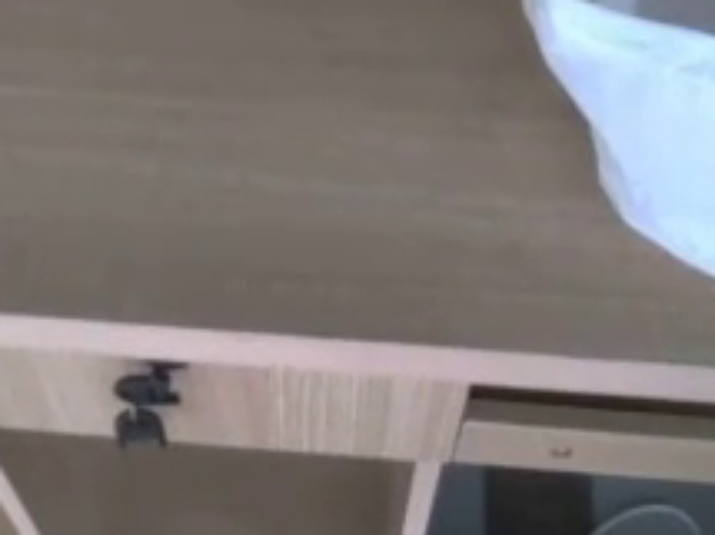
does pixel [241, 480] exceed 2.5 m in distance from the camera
No

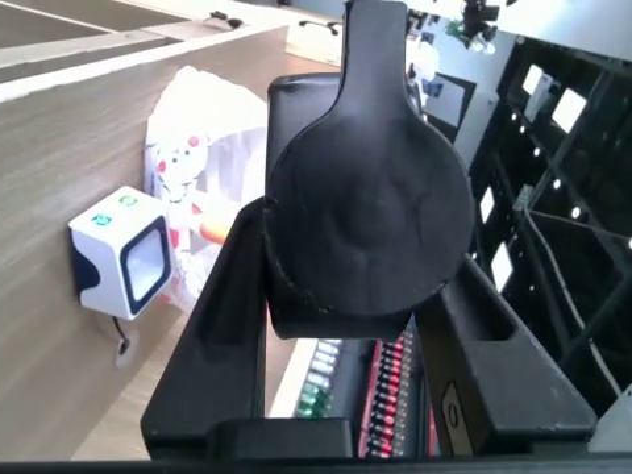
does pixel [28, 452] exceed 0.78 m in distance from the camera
No

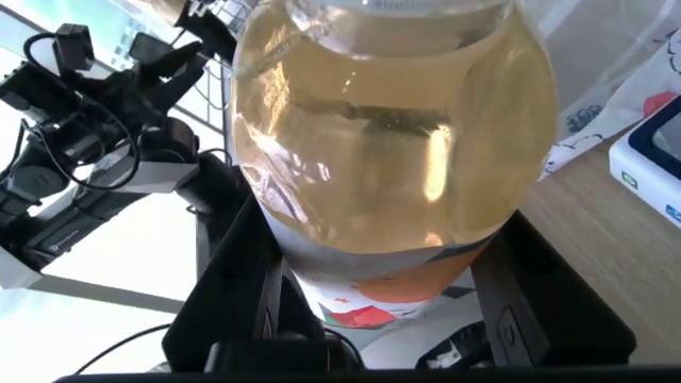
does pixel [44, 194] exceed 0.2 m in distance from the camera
Yes

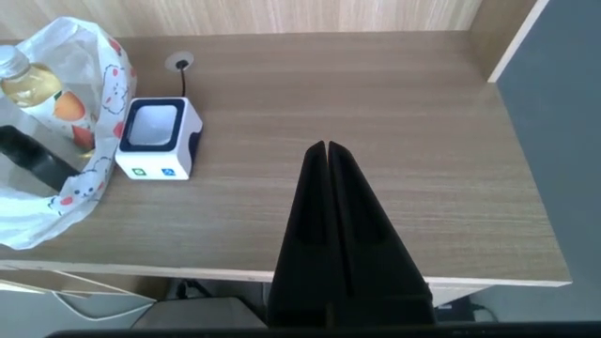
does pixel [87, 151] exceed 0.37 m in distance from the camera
Yes

